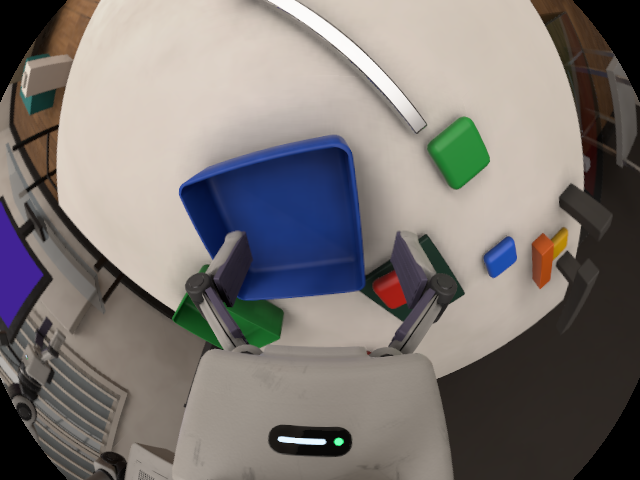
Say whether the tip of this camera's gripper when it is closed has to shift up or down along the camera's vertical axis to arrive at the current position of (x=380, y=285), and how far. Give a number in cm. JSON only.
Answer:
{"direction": "down", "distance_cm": 4.4}

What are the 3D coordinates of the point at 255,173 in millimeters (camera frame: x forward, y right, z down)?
(166, -55, -56)

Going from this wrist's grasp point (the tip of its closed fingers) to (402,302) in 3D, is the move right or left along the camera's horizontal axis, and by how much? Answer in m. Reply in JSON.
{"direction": "right", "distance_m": 0.093}

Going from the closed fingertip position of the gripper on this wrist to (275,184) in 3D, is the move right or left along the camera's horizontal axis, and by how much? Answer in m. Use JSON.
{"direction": "left", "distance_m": 0.039}

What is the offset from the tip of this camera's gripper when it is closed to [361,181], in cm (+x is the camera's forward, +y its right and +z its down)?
(3.5, 3.5, -5.3)

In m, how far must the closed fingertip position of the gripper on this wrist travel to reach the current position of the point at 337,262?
0.086

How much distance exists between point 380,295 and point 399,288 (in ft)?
0.072

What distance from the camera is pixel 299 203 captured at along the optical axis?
0.599ft

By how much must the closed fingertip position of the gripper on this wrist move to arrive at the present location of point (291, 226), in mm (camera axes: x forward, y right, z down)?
(60, -28, -16)

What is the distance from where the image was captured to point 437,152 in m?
0.136

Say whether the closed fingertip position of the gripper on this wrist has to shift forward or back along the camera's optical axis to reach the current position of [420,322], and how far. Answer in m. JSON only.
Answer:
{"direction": "back", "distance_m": 0.063}

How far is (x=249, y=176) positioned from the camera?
6.61 inches

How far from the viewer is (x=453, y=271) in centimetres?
23.2

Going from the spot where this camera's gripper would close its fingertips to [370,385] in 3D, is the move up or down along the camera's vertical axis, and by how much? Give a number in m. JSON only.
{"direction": "down", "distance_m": 0.033}

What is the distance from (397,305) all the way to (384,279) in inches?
1.72

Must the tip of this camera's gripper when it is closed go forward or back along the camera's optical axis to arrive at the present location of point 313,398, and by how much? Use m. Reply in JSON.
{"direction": "back", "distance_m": 0.095}

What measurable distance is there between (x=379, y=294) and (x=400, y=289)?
2.3cm

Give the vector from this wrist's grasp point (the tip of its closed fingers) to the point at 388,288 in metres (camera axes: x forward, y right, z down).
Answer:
(0.069, 0.070, 0.047)

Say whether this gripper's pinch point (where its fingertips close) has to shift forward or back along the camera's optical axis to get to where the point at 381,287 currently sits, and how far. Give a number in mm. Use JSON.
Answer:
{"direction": "forward", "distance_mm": 71}

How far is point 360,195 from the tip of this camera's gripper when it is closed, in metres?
0.070
